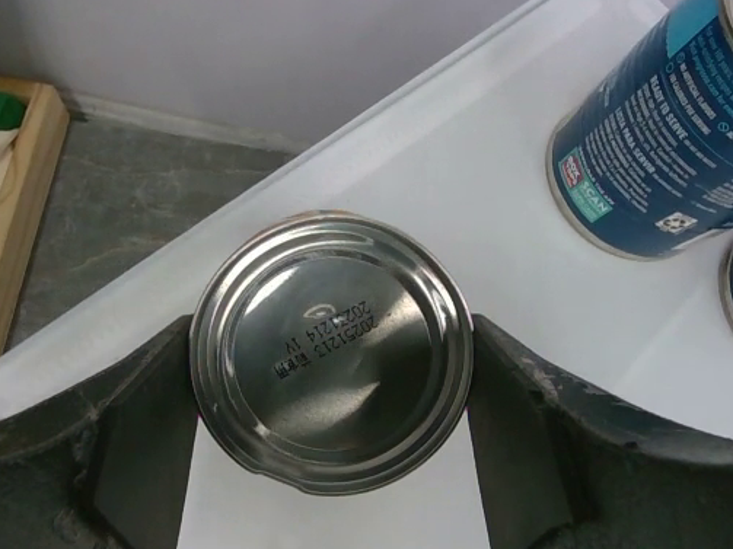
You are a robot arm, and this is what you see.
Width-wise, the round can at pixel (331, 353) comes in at 6 cm.
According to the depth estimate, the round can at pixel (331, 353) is 13 cm from the camera.
